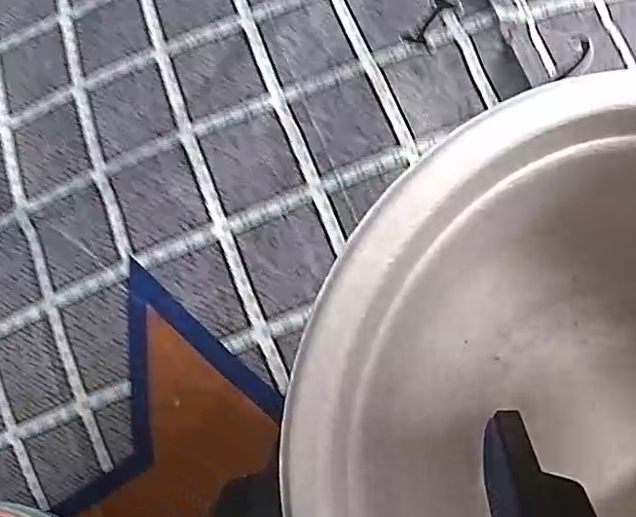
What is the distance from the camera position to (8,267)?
268 millimetres

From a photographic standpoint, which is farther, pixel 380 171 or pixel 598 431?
pixel 380 171

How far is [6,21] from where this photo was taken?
0.876ft

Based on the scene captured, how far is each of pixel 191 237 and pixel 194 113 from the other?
5.5 cm

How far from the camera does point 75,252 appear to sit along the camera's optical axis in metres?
0.262

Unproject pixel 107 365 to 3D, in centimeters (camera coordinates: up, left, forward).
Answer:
(-4.8, 9.7, 26.2)

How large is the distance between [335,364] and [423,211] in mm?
30

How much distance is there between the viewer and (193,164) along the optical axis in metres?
0.257

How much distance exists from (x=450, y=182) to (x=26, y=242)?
0.762 feet

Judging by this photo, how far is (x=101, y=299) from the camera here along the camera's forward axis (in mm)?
262

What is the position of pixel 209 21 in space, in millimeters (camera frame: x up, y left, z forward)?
(108, 52, 262)

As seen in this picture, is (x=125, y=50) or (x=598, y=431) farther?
(x=125, y=50)

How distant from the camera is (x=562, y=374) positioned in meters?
0.139

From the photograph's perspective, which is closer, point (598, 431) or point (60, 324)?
point (598, 431)

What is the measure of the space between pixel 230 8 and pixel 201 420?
18.5cm

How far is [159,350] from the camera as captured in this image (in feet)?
0.844

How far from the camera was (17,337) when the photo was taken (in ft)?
0.881

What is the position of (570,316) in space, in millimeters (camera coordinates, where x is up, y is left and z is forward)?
(-14, -61, 137)

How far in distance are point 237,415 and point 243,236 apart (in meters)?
0.076

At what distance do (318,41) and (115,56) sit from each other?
0.096m

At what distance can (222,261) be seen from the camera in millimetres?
252
